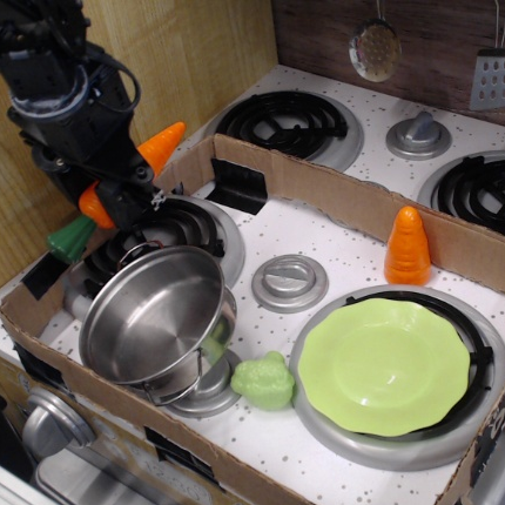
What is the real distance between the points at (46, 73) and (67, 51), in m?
0.016
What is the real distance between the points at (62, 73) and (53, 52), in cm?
1.3
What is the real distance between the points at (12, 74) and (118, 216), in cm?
11.0
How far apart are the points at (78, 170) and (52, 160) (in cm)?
2.5
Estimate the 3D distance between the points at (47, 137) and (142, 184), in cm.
5.8
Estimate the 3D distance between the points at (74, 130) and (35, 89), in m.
0.031
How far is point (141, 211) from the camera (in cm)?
45.6
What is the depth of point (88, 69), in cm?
37.1
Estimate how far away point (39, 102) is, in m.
0.359
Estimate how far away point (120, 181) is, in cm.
40.5
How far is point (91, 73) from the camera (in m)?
0.370
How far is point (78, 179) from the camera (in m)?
0.448
